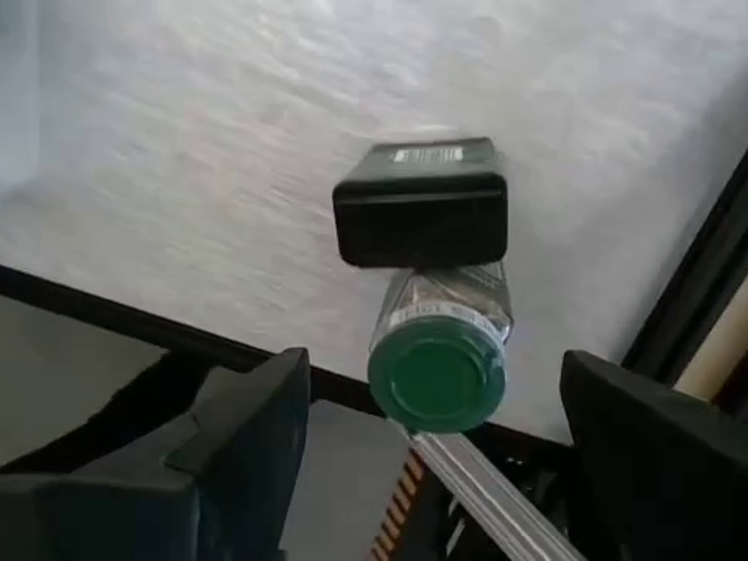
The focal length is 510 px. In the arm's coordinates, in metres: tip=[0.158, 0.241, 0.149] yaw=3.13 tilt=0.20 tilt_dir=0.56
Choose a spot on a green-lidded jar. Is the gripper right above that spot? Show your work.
Green-lidded jar: pixel (443, 326)
Going straight down, the gripper lands at: (458, 247)
Offset right in the image ≈ -0.002 m
Offset up in the image ≈ -0.016 m
Image right, in the arm's axes = (cos(yaw), sin(yaw)) = (cos(3.13), sin(3.13)) = (-1.000, 0.012)
Image up, in the arm's axes = (-sin(yaw), cos(yaw)) = (-0.012, -1.000)
Move = offset right · image right + offset up · image up = -0.002 · (-1.000, 0.012) + (-0.016) · (-0.012, -1.000) = (0.002, 0.016) m
Target = tip + move = (0.158, 0.241) + (0.002, 0.016) = (0.160, 0.257) m
Distance to move = √(0.002² + 0.016²) = 0.016 m
Lined up (within 0.02 m)? 0.016 < 0.02, so yes
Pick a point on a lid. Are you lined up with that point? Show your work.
Lid: pixel (437, 360)
Going straight down, the gripper lands at: (458, 247)
Offset right in the image ≈ -0.003 m
Offset up in the image ≈ -0.026 m
Image right, in the arm's axes = (cos(yaw), sin(yaw)) = (cos(3.13), sin(3.13)) = (-1.000, 0.012)
Image up, in the arm's axes = (-sin(yaw), cos(yaw)) = (-0.012, -1.000)
Move = offset right · image right + offset up · image up = -0.003 · (-1.000, 0.012) + (-0.026) · (-0.012, -1.000) = (0.003, 0.026) m
Target = tip + move = (0.158, 0.241) + (0.003, 0.026) = (0.161, 0.267) m
Distance to move = √(0.003² + 0.026²) = 0.026 m
Lined up (within 0.02 m)? 0.026 ≥ 0.02, so no
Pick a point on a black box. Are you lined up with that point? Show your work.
Black box: pixel (419, 200)
Going straight down, the gripper lands at: (458, 247)
Offset right in the image ≈ -0.013 m
Offset up in the image ≈ 0.016 m
Image right, in the arm's axes = (cos(yaw), sin(yaw)) = (cos(3.13), sin(3.13)) = (-1.000, 0.012)
Image up, in the arm's axes = (-sin(yaw), cos(yaw)) = (-0.012, -1.000)
Move = offset right · image right + offset up · image up = -0.013 · (-1.000, 0.012) + 0.016 · (-0.012, -1.000) = (0.013, -0.016) m
Target = tip + move = (0.158, 0.241) + (0.013, -0.016) = (0.171, 0.225) m
Distance to move = √(0.013² + (-0.016)²) = 0.021 m
Lined up (within 0.02 m)? 0.021 ≥ 0.02, so no
